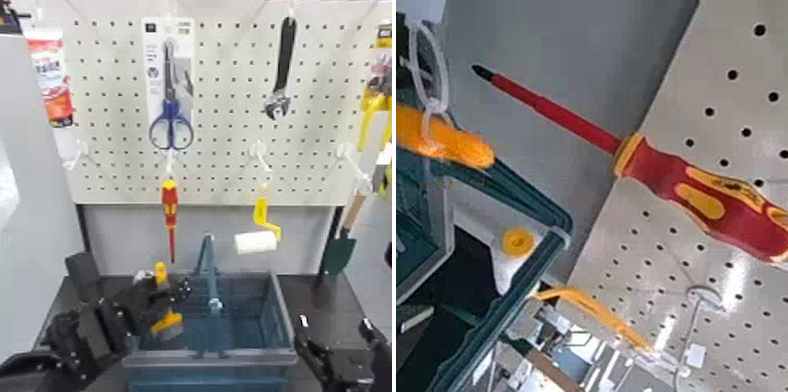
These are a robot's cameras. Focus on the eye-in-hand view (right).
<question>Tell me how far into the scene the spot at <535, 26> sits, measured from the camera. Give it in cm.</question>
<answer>~31.4 cm</answer>
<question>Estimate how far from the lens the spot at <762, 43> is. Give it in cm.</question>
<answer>~20.7 cm</answer>
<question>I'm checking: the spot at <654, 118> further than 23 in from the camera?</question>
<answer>no</answer>
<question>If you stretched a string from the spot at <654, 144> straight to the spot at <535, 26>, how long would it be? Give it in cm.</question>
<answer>~15.1 cm</answer>
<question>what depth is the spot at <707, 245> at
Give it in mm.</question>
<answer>~314 mm</answer>
